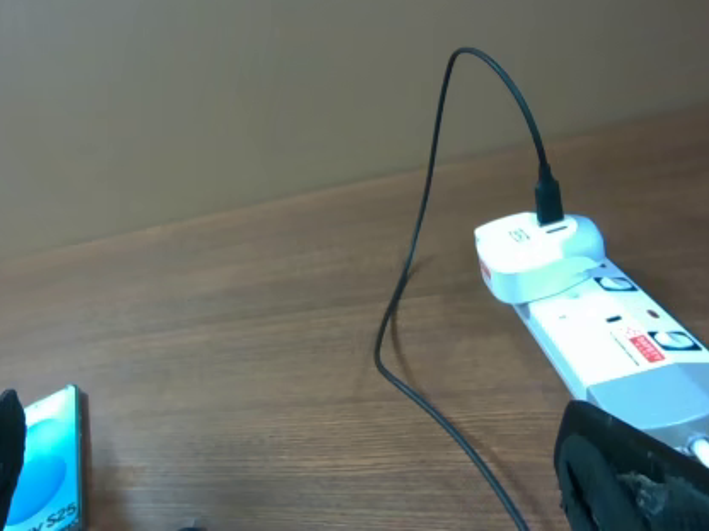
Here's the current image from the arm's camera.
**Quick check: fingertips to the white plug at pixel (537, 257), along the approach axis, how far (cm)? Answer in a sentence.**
In the gripper's forward direction, the gap from the tips to the white plug at pixel (537, 257) measures 20.9cm.

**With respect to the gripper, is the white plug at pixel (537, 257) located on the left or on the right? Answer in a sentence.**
To center on the white plug at pixel (537, 257), the arm must translate right.

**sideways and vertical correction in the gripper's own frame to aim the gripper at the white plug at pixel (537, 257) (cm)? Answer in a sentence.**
The in-plane displacement from the gripper axis to the white plug at pixel (537, 257) amounts to 14.0cm right and 7.9cm down.

